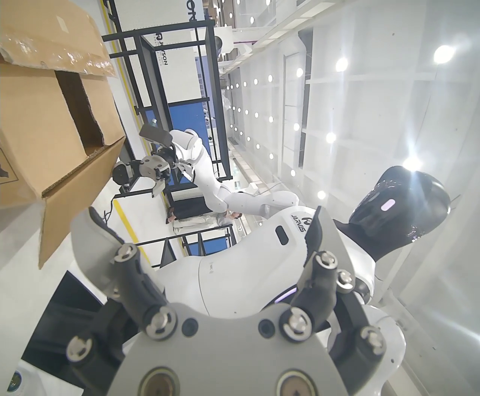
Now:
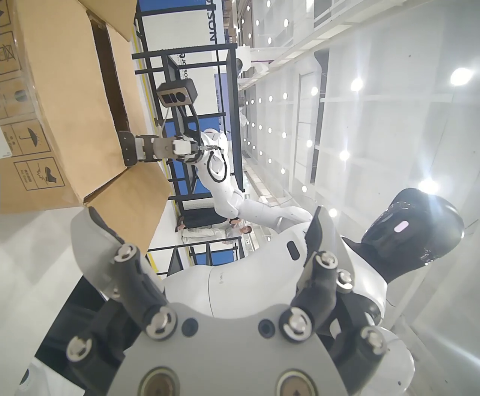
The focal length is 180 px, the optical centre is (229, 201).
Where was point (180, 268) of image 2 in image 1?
[173, 259]
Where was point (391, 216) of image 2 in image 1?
[378, 195]
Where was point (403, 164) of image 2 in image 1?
[388, 144]
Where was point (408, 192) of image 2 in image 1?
[394, 170]
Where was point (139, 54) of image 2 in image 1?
[112, 36]
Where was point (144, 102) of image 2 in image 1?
[123, 90]
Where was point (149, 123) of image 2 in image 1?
[129, 113]
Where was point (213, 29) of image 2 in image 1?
[191, 9]
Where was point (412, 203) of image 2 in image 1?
[398, 180]
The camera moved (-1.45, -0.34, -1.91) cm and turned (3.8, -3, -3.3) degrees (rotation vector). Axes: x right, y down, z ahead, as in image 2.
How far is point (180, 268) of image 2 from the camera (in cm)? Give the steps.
Same point in image 1: (173, 259)
Lens distortion: small
Corrected for the turn = (173, 259) rotated by (-3.8, 3, 3.3) degrees = (178, 268)
Parallax in x = 178 - 180 = -2 px, too small to triangulate
Estimated depth ≈ 191.3 cm
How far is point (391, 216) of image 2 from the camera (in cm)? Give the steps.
Same point in image 1: (378, 195)
Lens distortion: too large to triangulate
Estimated depth ≈ 47.7 cm
